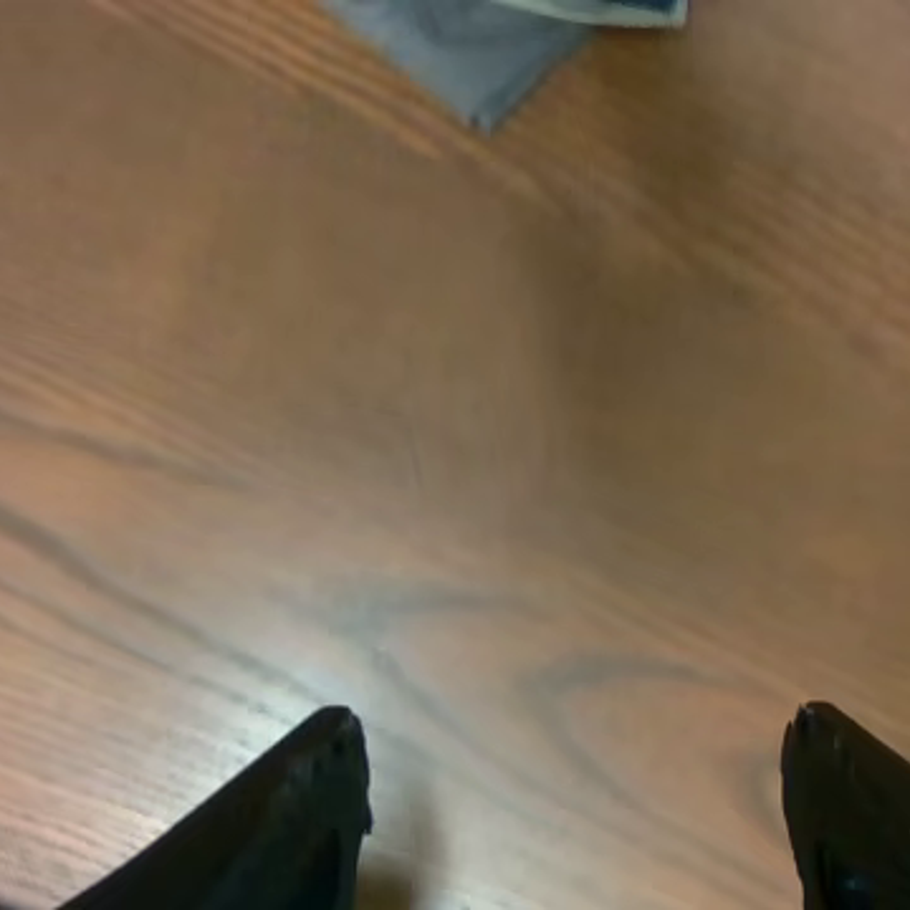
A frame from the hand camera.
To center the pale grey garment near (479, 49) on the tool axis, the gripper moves 4.6 cm left and 7.5 cm up.
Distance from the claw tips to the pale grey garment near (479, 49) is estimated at 37.2 cm.
